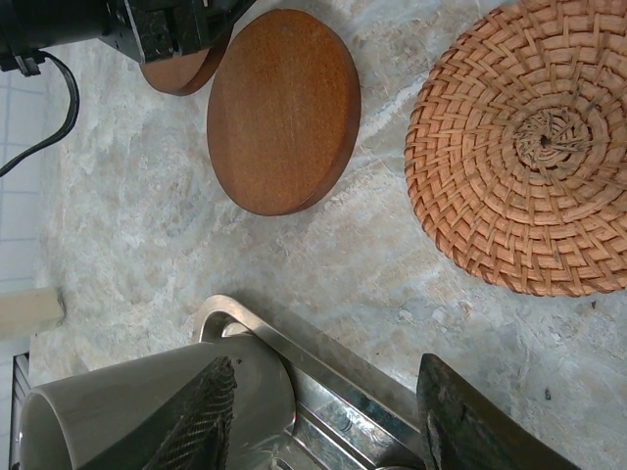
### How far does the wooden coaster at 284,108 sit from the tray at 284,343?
It comes to 12.7 cm.

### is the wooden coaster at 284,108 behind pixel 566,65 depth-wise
Yes.

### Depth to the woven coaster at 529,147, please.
13.7 cm or so.

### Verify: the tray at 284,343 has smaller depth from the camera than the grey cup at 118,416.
No.

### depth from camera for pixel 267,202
21.4 cm or so.

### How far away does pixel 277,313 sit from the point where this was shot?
23.0 cm or so.

